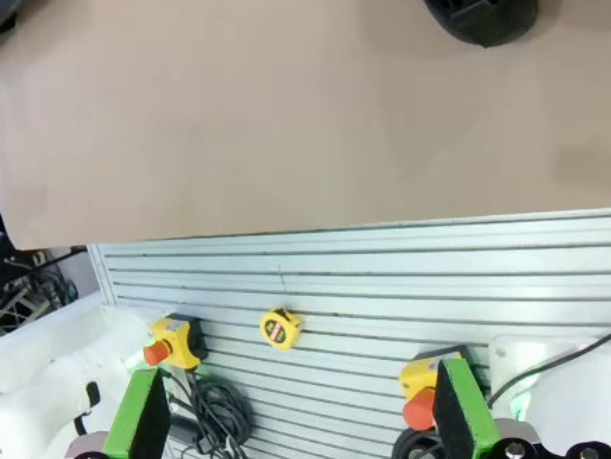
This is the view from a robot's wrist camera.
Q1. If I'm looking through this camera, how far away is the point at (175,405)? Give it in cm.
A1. 98.4 centimetres

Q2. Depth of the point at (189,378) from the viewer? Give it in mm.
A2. 907 millimetres

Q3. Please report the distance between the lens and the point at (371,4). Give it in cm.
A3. 37.4 centimetres

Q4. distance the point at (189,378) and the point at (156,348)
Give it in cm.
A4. 11.8 centimetres

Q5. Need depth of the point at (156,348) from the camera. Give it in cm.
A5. 82.6 centimetres

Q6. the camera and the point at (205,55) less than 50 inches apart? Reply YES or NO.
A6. YES

